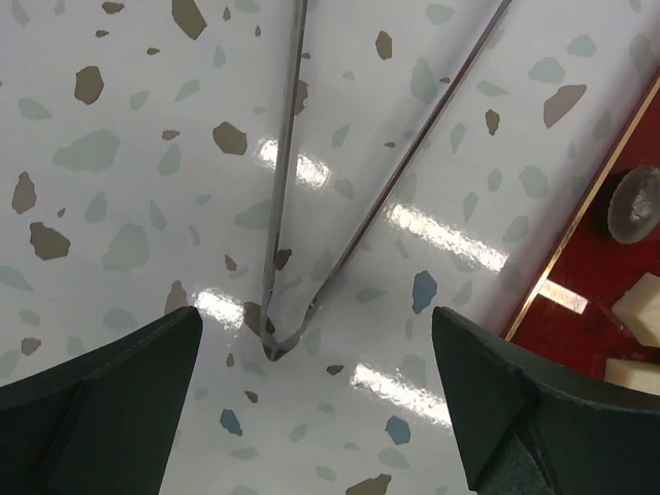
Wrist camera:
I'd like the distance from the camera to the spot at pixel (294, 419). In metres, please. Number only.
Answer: 0.207
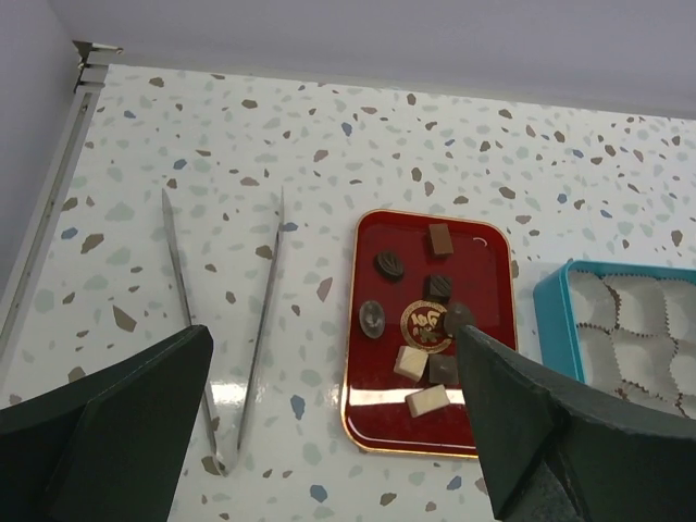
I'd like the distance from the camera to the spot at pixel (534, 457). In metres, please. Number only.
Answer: 0.086
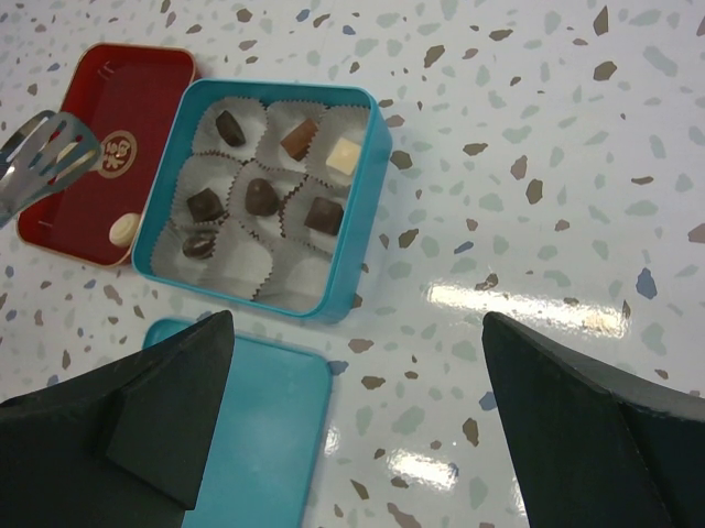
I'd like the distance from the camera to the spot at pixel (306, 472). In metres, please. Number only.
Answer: 0.343
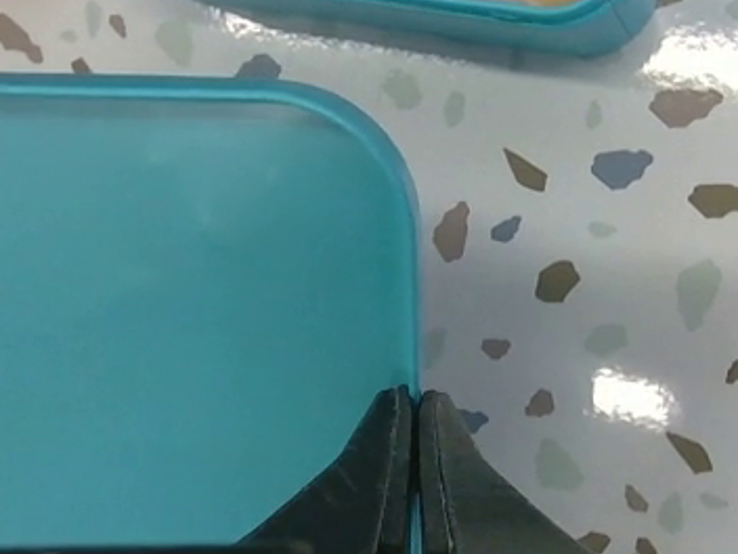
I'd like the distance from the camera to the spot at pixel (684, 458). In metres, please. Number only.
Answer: 0.259
